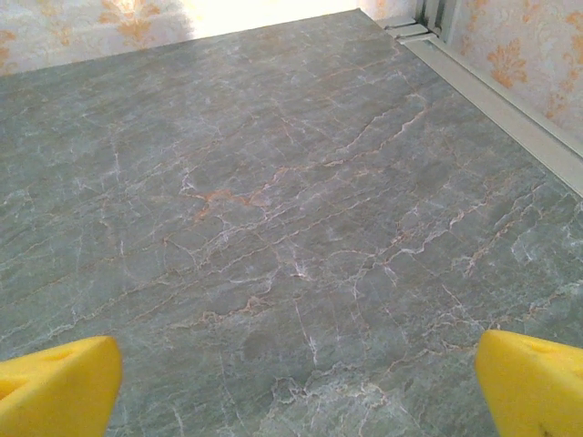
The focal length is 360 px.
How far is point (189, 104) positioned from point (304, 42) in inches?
5.76

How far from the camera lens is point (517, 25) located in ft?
1.12

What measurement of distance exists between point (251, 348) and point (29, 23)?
1.309 ft

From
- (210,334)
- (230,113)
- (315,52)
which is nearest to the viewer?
(210,334)

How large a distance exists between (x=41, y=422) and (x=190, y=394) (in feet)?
0.30

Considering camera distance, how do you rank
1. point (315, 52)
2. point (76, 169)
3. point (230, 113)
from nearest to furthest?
point (76, 169) < point (230, 113) < point (315, 52)

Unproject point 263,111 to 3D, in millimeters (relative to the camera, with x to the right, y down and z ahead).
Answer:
(-25, -84, 288)

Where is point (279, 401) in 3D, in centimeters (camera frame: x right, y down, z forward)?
(-0.7, 7.7, 14.6)

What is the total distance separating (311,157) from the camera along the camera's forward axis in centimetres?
24.6

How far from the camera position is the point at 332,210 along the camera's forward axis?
212 mm

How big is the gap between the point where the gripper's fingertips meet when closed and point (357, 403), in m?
0.07

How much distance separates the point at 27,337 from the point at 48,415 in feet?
0.44

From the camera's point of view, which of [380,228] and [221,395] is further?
[380,228]

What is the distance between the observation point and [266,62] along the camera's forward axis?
34.5 centimetres

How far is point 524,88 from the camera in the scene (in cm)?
35.1

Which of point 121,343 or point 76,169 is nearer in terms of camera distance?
point 121,343

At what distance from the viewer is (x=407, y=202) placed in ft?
0.70

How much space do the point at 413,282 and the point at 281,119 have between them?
16.5cm

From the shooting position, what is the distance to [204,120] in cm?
28.6

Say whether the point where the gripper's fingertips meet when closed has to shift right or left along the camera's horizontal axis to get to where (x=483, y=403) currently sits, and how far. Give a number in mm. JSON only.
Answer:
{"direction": "right", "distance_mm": 74}

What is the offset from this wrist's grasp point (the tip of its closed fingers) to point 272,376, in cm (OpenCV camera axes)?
(-1.0, 3.4, 5.9)

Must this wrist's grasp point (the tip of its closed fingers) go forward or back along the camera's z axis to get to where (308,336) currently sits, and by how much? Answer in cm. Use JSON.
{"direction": "forward", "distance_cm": 7.0}

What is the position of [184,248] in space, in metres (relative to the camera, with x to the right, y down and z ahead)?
(-0.063, 0.019, 0.201)

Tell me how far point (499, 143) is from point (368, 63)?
0.15m

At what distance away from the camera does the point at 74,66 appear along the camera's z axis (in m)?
0.38

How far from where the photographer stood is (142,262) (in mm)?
196

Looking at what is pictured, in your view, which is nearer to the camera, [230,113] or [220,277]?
[220,277]
